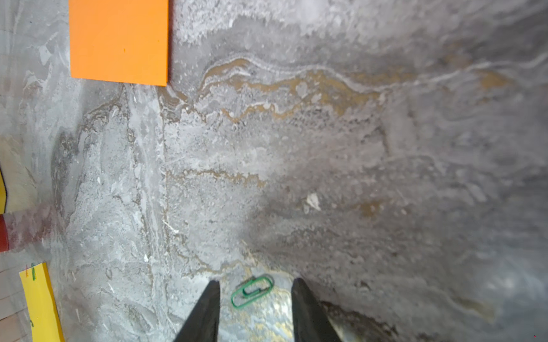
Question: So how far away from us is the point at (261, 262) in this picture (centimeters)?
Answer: 10.6 cm

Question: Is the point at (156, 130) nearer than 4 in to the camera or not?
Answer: No

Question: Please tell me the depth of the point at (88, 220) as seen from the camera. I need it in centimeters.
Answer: 20.4 cm

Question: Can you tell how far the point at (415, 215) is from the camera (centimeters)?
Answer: 7.5 cm

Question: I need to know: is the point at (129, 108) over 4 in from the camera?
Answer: Yes

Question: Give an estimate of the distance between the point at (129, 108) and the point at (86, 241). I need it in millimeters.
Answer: 161 mm

